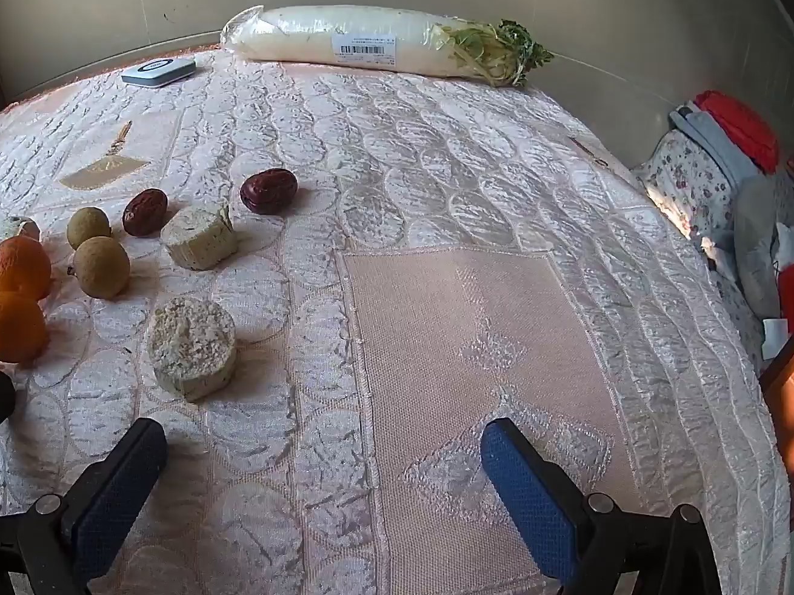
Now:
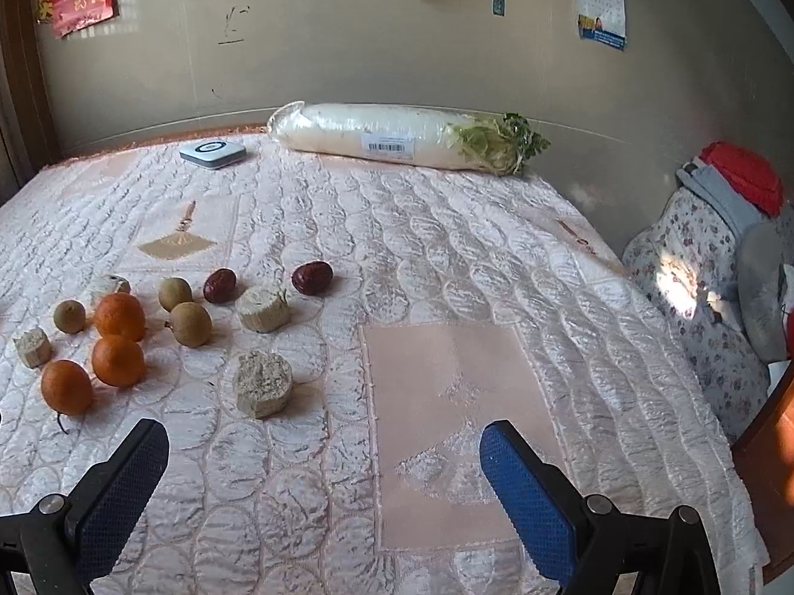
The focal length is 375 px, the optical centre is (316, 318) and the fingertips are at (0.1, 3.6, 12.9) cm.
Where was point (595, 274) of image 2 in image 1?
[625, 199]
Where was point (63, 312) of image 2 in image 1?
out of view
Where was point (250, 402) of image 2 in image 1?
[172, 380]
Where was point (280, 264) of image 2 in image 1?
[228, 179]
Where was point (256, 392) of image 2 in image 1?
[180, 366]
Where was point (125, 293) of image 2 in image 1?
[26, 236]
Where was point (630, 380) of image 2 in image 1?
[681, 333]
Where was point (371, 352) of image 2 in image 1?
[356, 291]
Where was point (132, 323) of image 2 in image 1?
[33, 275]
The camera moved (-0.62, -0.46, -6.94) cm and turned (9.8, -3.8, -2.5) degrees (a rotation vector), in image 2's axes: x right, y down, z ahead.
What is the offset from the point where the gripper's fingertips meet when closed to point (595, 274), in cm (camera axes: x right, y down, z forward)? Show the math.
Same point in image 1: (625, 199)
Lens distortion: too large to triangulate
Depth by eye ≈ 24.5 cm
Right of the camera ≈ 23.0 cm
Down from the camera ≈ -3.6 cm
From the fingertips = (right, down, depth) - fingertips = (23.0, -3.6, 24.5) - (0.1, 3.6, 12.9) = (22.9, -7.2, 11.6) cm
Is that point where the fingertips would close? no
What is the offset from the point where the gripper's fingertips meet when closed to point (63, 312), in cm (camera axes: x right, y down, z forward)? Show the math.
Same point in image 1: out of view, so can't triangulate
Depth by eye ≈ 22.1 cm
Right of the camera ≈ -17.9 cm
Down from the camera ≈ -0.5 cm
From the fingertips = (right, down, depth) - fingertips = (-17.9, -0.5, 22.1) - (0.1, 3.6, 12.9) = (-18.0, -4.1, 9.2) cm
Is that point where the fingertips would close? no
